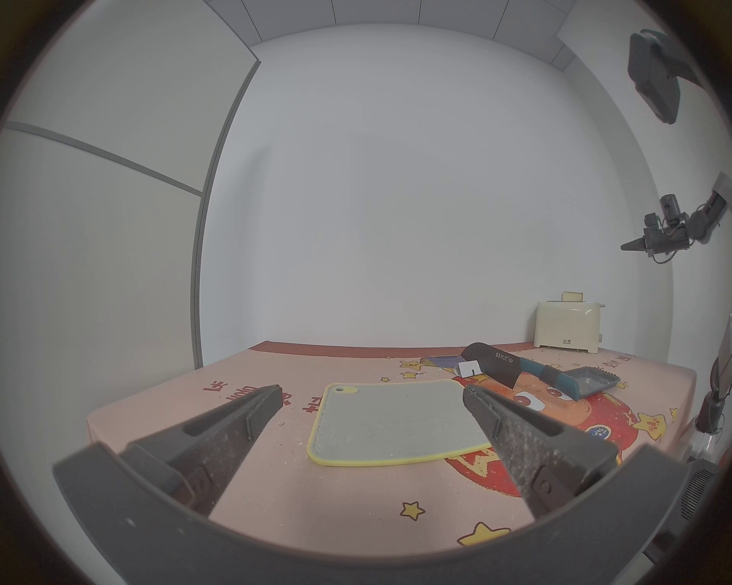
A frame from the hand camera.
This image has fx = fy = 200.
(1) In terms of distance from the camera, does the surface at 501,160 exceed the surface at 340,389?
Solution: yep
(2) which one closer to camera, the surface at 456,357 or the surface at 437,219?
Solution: the surface at 456,357
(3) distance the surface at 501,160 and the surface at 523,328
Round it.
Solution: 27 inches
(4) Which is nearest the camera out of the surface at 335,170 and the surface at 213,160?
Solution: the surface at 213,160
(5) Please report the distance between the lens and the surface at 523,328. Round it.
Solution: 25 inches
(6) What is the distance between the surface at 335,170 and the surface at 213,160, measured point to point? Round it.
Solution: 17 inches
